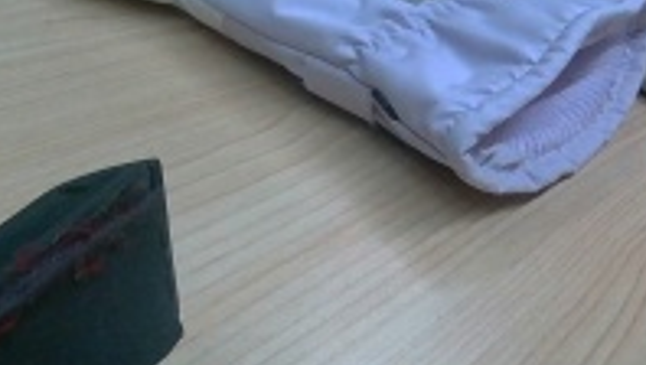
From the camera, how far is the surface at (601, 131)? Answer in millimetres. About 215 millimetres
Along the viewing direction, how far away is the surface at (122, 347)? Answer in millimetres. About 81 millimetres
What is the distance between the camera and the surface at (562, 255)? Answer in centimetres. About 18.1 centimetres
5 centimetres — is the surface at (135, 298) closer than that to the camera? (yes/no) No
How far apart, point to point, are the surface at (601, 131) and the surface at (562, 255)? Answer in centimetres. About 5.5 centimetres
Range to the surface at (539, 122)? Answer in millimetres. About 195 millimetres
